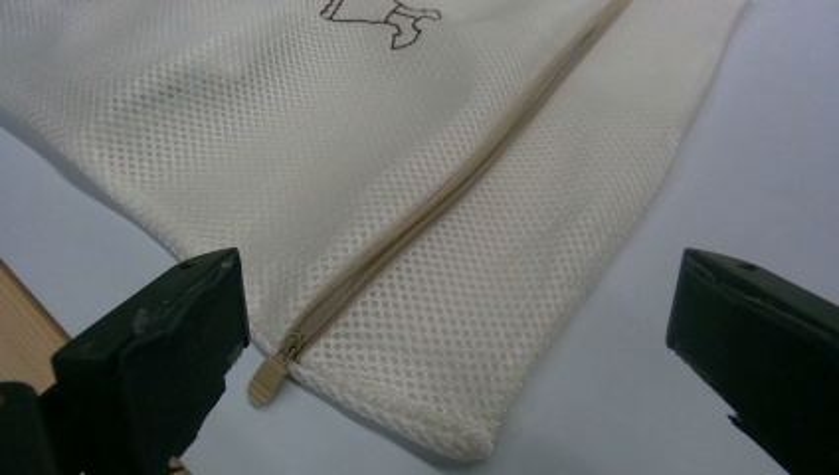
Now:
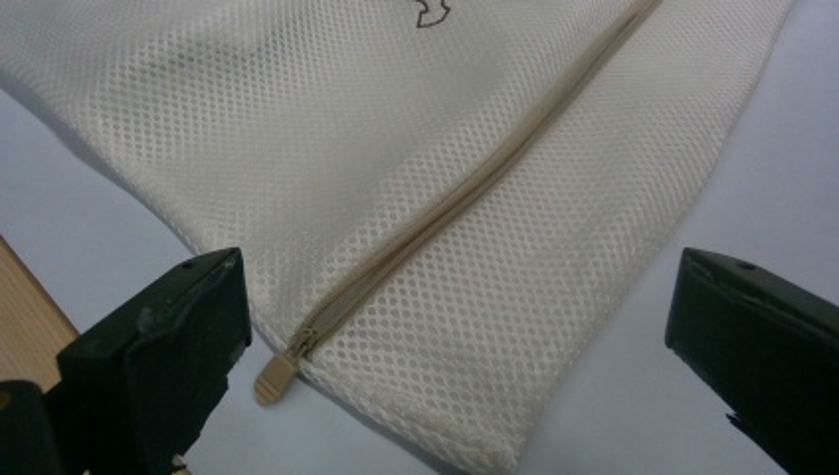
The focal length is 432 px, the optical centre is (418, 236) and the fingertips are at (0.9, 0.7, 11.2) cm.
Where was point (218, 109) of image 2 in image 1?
[206, 135]
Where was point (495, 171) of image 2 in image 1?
[468, 178]
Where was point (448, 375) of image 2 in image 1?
[427, 369]
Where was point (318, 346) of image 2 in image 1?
[306, 349]
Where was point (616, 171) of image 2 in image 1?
[580, 173]
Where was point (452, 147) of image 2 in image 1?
[425, 159]
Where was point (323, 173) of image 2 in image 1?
[306, 189]
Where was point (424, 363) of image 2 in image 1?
[405, 359]
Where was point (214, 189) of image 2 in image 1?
[205, 209]
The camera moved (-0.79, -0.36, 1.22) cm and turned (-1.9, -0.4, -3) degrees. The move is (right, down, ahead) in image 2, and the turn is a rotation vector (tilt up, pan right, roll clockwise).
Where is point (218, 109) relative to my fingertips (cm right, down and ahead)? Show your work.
In image 1: (206, 135)
Lens distortion: small
Without the rotation = (206, 135) rotated by (1.9, 0.4, 3) degrees = (214, 109)
Shift in x = 214 - 218 = -4 px, too small to triangulate
Depth ≈ 20.6 cm
Right of the camera = (x - centre x) × depth / focal length = (218 - 418) × 20.6 / 432 = -9.5 cm
Down from the camera = (y - centre y) × depth / focal length = (109 - 236) × 20.6 / 432 = -6.1 cm
Offset = (right, down, depth) - fingertips = (-9.5, -6.1, 20.6) - (0.9, 0.7, 11.2) = (-10.4, -6.8, 9.4) cm
Between the fingers? no
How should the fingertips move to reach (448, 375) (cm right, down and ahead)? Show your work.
In image 1: (427, 369)
Lens distortion: small
Without the rotation = (427, 369) rotated by (1.9, 0.4, 3) degrees = (423, 354)
Shift in x = 423 - 448 = -25 px
Pixels from centre = 423 - 418 = 5 px
Depth = (focal length × move right - pixels from centre × move ahead) / shift = (432 × (-0.79) - 5 × 1.22) / (-25) = (-341.28 - 6.1) / (-25) = -347.38 / (-25) = 13.9 cm
Right of the camera = (x - centre x) × depth / focal length = (448 - 418) × 13.9 / 432 = 1.0 cm
Down from the camera = (y - centre y) × depth / focal length = (375 - 236) × 13.9 / 432 = 4.5 cm
Offset = (right, down, depth) - fingertips = (1.0, 4.5, 13.9) - (0.9, 0.7, 11.2) = (0.1, 3.8, 2.7) cm
Between the fingers? no
